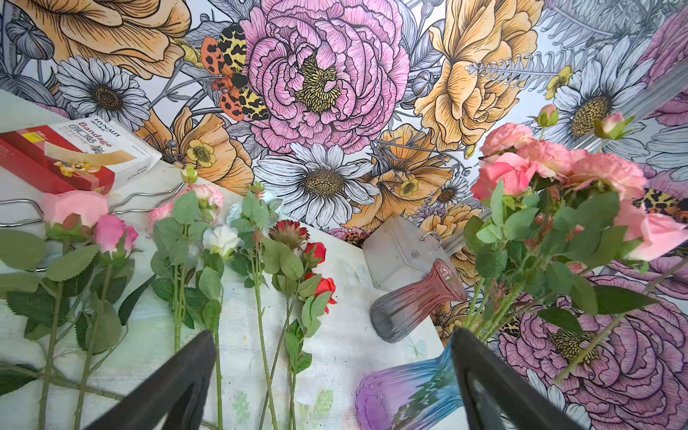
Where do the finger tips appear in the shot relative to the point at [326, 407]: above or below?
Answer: Above
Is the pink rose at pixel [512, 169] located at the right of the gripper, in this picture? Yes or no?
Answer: Yes
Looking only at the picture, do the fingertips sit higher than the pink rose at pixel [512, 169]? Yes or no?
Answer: No
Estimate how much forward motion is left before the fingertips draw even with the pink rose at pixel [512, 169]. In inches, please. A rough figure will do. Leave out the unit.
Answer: 10
